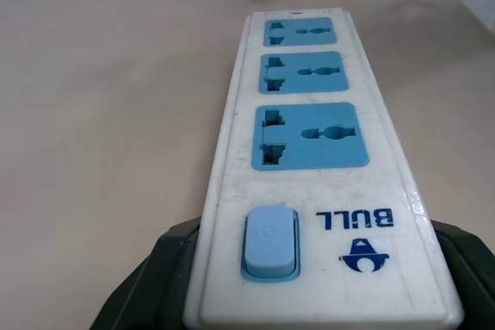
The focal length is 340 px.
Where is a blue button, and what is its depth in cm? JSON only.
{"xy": [270, 242], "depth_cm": 7.2}
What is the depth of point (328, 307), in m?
0.065
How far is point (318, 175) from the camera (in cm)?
9.0
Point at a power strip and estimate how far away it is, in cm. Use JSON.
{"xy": [320, 276], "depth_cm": 7.0}
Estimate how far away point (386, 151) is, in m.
0.095
